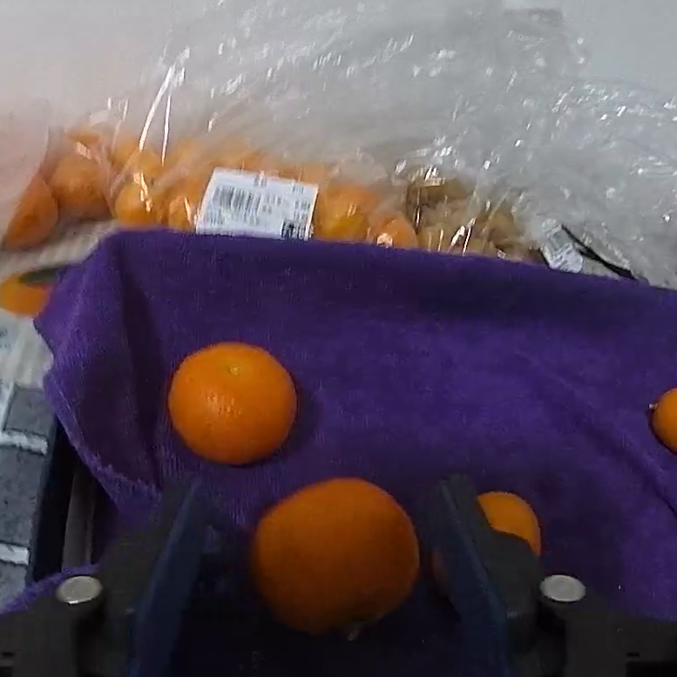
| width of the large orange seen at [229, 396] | 4.0 centimetres. |
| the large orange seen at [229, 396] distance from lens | 15.8 centimetres. |
